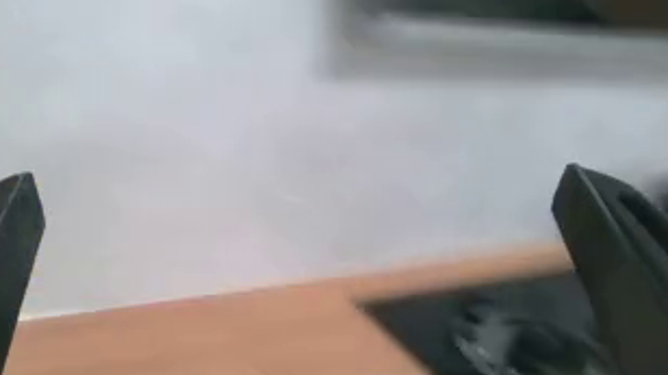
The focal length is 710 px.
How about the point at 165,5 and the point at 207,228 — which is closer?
the point at 165,5

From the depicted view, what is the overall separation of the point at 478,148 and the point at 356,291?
0.297 metres

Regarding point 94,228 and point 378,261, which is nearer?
point 94,228

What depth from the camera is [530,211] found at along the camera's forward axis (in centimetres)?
129.5

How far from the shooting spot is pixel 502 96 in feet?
3.637

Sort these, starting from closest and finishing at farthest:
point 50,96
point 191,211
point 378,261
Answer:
point 50,96
point 191,211
point 378,261

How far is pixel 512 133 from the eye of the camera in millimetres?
1164

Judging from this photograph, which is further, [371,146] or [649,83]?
[649,83]

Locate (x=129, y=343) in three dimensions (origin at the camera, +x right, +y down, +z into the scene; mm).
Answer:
(-238, 180, 783)

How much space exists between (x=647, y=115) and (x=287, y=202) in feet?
2.442

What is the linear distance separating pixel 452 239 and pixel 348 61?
423 millimetres

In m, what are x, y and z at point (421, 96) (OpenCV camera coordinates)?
(0.117, -0.126, 1.014)

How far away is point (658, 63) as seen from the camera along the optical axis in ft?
4.182

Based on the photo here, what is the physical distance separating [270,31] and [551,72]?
513 mm

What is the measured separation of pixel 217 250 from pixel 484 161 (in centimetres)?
46.5

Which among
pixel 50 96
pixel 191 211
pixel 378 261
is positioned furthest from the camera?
pixel 378 261

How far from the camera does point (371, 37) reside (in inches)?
35.41

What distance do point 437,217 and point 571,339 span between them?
26.9 centimetres

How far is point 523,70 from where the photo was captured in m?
1.106

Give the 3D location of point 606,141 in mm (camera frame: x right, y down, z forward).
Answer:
(475, -79, 1318)

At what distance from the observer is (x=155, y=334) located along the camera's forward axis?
31.90 inches

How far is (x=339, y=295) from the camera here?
102.6 cm

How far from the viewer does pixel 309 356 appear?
86.1 centimetres
